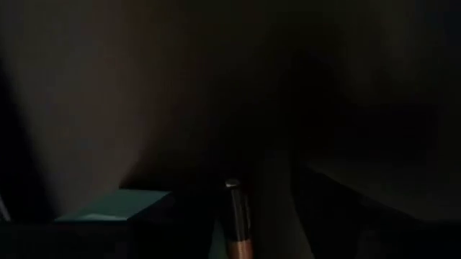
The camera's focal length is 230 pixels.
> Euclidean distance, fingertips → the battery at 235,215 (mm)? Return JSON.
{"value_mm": 33}
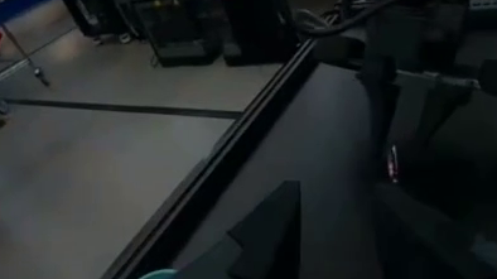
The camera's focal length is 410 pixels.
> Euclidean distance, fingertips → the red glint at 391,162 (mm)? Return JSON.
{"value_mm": 278}
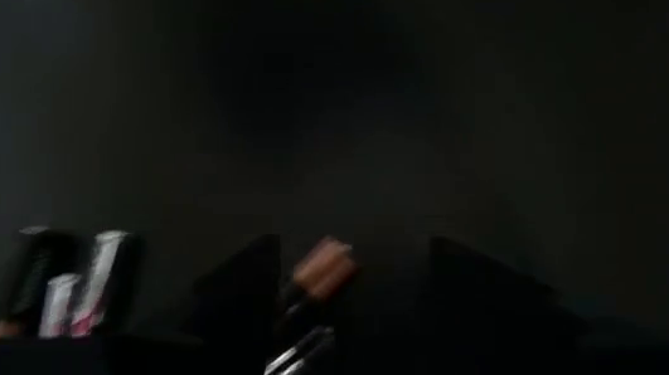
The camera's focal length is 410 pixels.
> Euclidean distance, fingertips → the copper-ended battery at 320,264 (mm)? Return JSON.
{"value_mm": 22}
